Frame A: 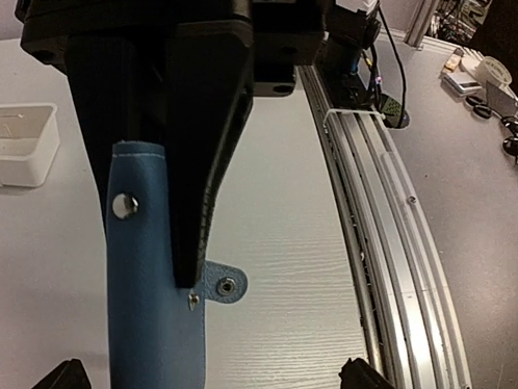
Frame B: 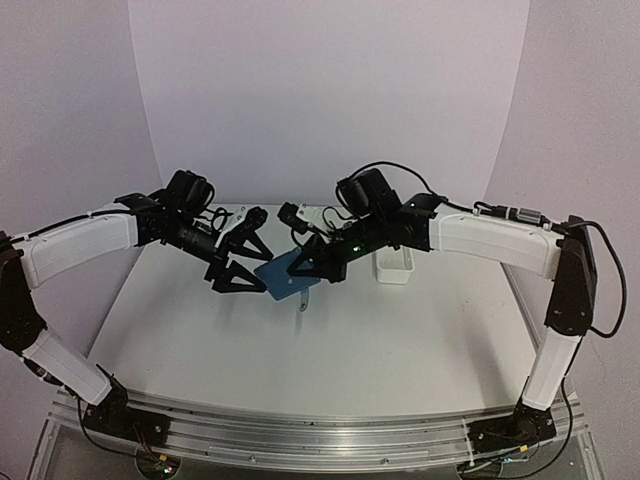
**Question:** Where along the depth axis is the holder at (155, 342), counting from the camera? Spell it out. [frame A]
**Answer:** Eighty-seven millimetres.

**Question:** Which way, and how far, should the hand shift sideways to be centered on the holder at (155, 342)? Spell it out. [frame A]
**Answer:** Fifteen millimetres left.

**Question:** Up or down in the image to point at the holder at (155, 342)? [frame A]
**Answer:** Up.

